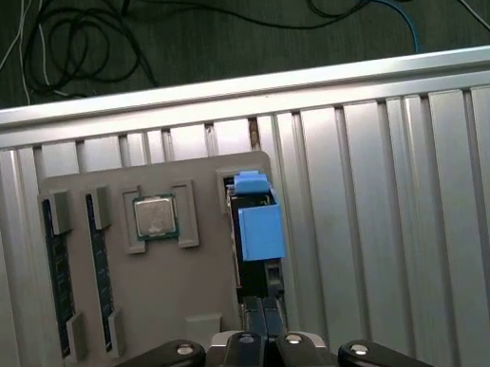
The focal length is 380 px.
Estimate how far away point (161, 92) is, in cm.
34.2
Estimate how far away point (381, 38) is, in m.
1.173
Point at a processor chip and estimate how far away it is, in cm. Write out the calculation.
Pixel: (155, 211)
Opposite edges: (153, 196), (158, 238)
Size in pixels = sqrt((158 - 153)^2 + (238 - 196)^2) = 42 px
Real size: about 3.7 cm
Distance = focal length * real size / size in pixels = 380 * 3.7 / 42 = 33.5 cm
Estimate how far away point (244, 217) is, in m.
0.184
